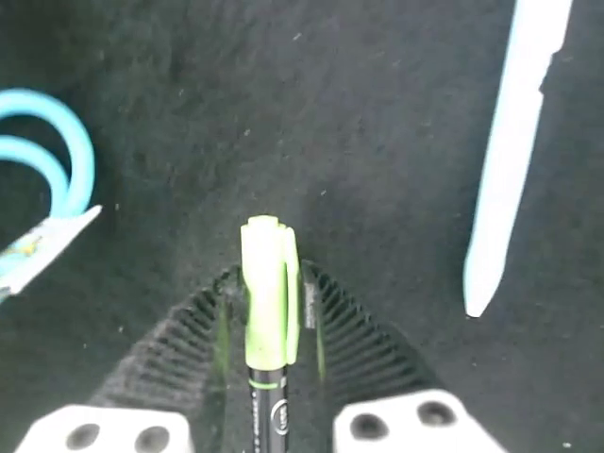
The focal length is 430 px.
Between the green cap at (x=268, y=246) and the spot at (x=38, y=206), how much farther out is the latter in centimeters?
Estimated 2.5 cm.

What's the as-the-crow-flies distance from the light blue pen at (x=515, y=150) to the spot at (x=71, y=138) in centimeters?
That's roughly 14.1 cm.

Checking: how far is the light blue pen at (x=515, y=150) from my camera right now in centimeters?
That's 14.1 cm.

